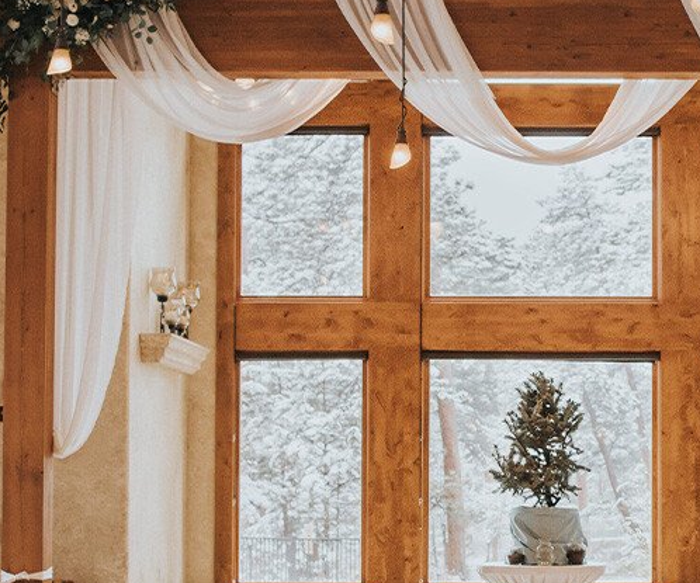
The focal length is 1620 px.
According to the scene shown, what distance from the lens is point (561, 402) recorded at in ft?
41.7

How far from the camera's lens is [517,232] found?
13.1 meters

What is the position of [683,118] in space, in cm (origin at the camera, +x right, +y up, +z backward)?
(265, 138, -1277)

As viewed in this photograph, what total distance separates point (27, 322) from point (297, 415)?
4366 millimetres

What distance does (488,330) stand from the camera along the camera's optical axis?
42.2 ft

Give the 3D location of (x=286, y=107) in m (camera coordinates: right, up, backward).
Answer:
(-0.33, 0.97, -8.68)

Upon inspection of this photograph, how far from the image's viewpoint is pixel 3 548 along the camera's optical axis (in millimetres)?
8914

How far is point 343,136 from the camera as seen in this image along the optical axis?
13.2 m

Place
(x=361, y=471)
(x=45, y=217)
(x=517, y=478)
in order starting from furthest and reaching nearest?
(x=361, y=471) > (x=517, y=478) > (x=45, y=217)

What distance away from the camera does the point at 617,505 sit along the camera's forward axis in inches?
502

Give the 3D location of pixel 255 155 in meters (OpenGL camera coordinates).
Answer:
(-0.75, 1.09, -13.22)

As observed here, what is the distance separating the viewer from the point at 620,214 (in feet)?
42.5

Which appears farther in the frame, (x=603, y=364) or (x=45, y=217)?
(x=603, y=364)

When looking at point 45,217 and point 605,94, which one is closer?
point 45,217

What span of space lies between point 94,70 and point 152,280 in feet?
10.2

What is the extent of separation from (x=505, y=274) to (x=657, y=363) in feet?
4.63

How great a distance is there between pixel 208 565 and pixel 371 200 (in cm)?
315

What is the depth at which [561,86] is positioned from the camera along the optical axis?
12854 millimetres

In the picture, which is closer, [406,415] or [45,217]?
[45,217]

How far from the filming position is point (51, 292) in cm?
896

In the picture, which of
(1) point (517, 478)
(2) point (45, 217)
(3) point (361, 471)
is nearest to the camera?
(2) point (45, 217)

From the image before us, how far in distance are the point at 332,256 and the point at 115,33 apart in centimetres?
462

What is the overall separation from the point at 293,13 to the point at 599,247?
16.1ft
